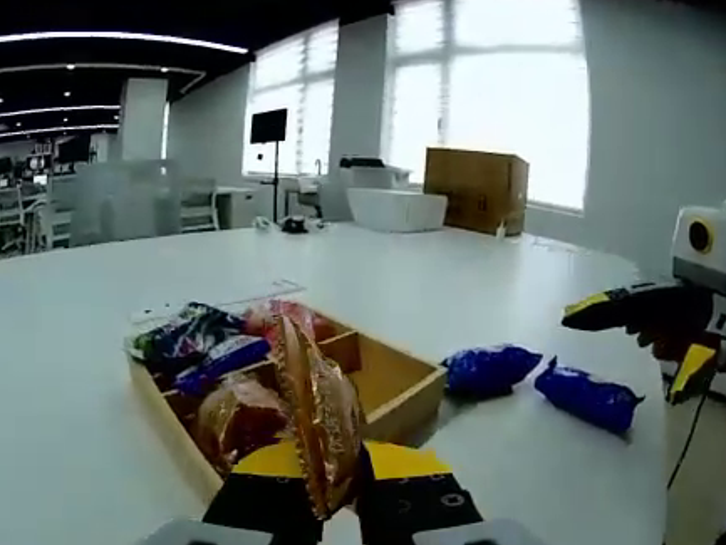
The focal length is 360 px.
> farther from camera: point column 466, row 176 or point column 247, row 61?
point column 247, row 61
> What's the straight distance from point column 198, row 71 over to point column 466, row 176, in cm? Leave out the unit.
499
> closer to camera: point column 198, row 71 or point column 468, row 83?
point column 468, row 83
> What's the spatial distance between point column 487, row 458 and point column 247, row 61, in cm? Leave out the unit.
533
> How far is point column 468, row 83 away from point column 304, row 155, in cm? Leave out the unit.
204
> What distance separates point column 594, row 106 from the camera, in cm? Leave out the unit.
180
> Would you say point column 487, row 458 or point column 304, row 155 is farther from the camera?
point column 304, row 155
